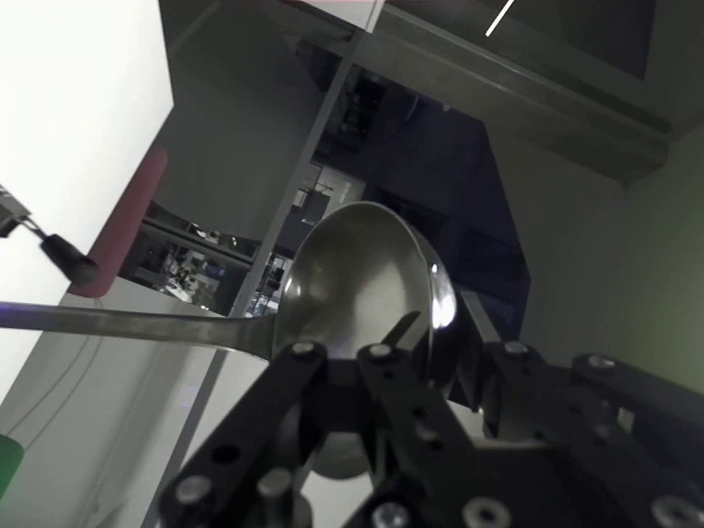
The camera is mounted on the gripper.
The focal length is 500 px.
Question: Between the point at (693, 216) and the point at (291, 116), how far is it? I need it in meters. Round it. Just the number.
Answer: 1.97

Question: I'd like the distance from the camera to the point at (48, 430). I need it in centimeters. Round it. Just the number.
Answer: 194

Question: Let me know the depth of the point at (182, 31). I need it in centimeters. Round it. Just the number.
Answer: 231

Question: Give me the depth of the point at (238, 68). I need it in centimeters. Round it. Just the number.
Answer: 233

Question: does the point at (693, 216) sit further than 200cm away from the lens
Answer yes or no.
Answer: Yes

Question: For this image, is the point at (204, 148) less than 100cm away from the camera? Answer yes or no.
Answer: No

